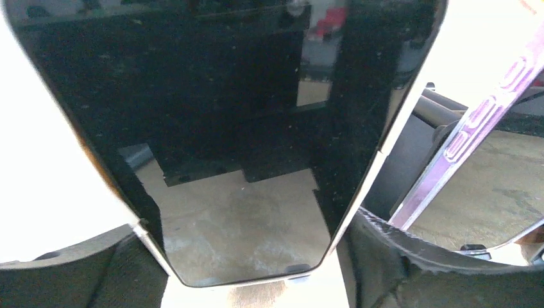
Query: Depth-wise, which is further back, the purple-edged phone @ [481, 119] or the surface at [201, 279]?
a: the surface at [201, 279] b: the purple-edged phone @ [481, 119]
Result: a
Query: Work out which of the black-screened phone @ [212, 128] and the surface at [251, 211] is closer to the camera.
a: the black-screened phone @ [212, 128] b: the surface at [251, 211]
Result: a
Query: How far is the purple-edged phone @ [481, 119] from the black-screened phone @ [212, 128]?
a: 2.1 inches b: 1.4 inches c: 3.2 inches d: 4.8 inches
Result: c
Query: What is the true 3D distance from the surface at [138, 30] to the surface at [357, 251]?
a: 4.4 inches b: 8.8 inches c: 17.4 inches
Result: a
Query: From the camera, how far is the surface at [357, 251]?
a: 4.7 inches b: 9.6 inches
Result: a
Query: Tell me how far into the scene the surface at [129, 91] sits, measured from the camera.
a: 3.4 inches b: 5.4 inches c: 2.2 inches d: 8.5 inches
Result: c
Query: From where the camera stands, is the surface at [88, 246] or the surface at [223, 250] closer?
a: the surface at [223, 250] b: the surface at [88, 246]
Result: b
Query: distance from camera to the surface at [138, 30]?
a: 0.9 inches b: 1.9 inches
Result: b
